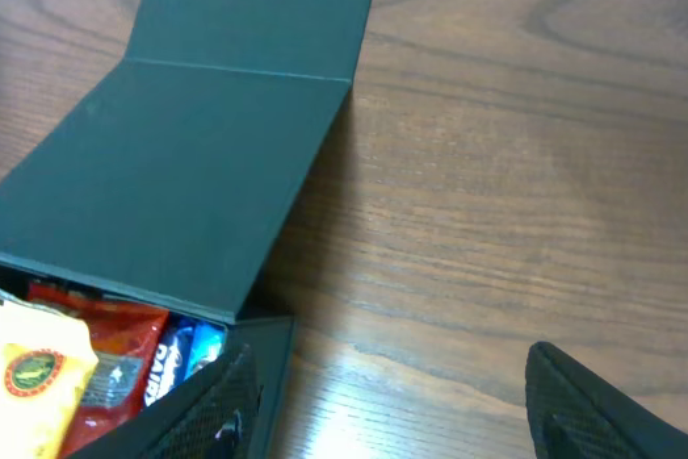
Pushed sideways the short way to the frame's border, which border does the lid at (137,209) hit, right or left? -> Left
From the camera's angle, does the yellow packet at (32,355) head right if it's pushed away from the lid? -> No
If a loop walks image rows from top to bottom, which of the yellow packet at (32,355) or the lid does it hit first? -> The lid
Which direction in the picture, right or left, would the yellow packet at (32,355) travel if it were pushed directly toward the gripper? -> Right
